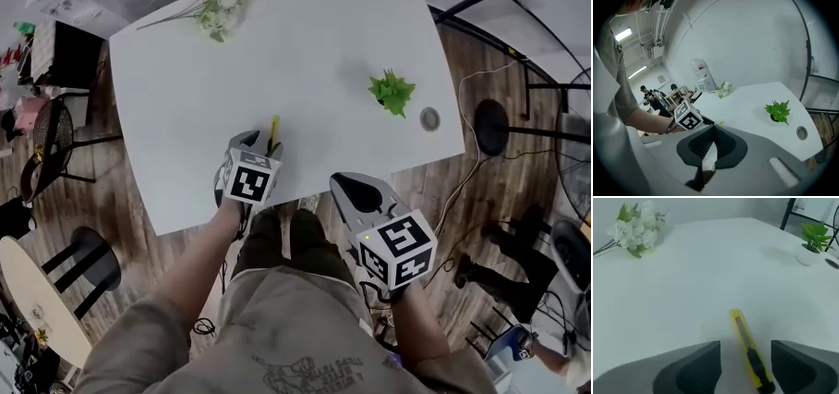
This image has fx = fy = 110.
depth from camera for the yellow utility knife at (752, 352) Approximately 106 millimeters.
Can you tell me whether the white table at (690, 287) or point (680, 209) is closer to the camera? The white table at (690, 287).
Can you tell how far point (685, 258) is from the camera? Approximately 227 millimeters.
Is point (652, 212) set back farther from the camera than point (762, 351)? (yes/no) Yes.
